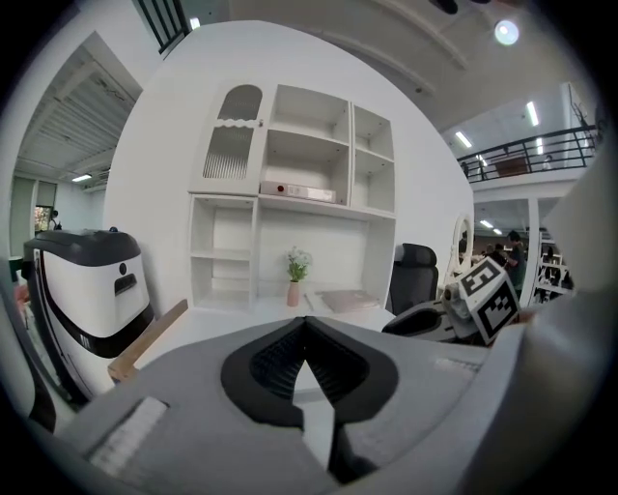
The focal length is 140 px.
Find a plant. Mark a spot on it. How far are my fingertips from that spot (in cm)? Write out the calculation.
Where the fingertips would meet: at (319, 312), depth ~ 11.0 cm
Plant: at (299, 258), depth ~ 70.3 cm
Ahead = object depth - fingertip depth = 70.3 - 11.0 = 59.3 cm
Right of the fingertips ~ -5.5 cm
Down from the fingertips ~ 1.2 cm
Distance = sqrt(ahead**2 + right**2 + down**2) = sqrt(59.3**2 + (-5.5)**2 + 1.2**2) = 59.6 cm
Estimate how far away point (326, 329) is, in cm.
8.8
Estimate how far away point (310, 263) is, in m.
0.716
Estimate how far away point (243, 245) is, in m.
0.799
